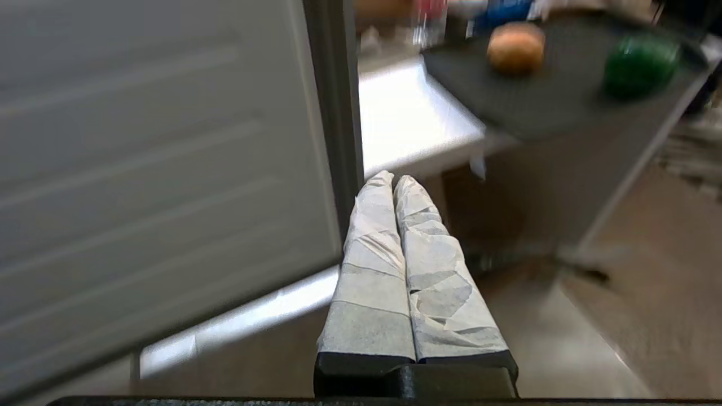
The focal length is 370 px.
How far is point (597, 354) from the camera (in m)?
1.148
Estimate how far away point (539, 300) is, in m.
1.275
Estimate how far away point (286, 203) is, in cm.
32.1
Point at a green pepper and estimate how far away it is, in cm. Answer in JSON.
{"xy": [643, 62], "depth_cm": 53.1}
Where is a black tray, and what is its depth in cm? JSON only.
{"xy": [542, 105], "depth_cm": 57.2}
